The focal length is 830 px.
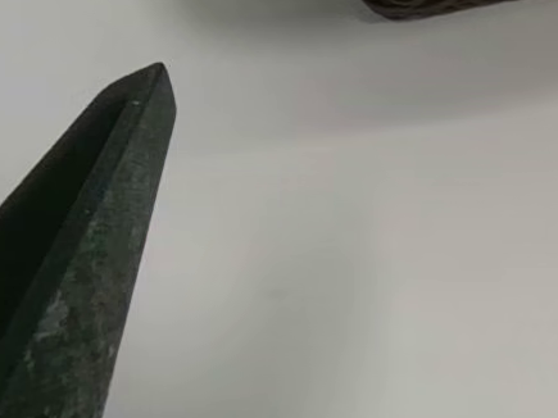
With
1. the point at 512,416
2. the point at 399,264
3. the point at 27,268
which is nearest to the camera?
the point at 27,268

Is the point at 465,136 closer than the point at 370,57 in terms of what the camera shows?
Yes

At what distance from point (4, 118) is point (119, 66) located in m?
0.051

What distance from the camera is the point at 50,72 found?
364mm

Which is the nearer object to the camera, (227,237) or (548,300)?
(548,300)

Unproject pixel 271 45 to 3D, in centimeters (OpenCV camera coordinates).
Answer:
(-0.3, -6.9, 34.8)

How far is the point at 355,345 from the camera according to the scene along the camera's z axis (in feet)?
0.962

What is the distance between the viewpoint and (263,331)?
30.2cm

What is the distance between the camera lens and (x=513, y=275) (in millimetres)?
291

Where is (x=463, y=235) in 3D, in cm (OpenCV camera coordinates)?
(6.8, 1.0, 30.0)

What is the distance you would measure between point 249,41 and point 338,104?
0.165ft

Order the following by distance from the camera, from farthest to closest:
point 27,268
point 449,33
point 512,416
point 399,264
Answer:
1. point 449,33
2. point 399,264
3. point 512,416
4. point 27,268

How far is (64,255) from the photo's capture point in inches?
3.41

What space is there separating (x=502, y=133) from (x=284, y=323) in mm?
109

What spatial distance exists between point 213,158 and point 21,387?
0.259 metres

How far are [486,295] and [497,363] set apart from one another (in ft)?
0.078

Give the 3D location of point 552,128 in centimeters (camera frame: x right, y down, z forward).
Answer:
(10.6, -3.0, 30.8)

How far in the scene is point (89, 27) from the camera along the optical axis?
369 millimetres

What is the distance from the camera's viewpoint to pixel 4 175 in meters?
0.348

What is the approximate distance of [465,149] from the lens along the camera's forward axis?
0.313 metres

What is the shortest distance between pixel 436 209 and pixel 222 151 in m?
0.088

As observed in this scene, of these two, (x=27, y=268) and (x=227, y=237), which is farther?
(x=227, y=237)

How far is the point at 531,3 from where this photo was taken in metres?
0.332
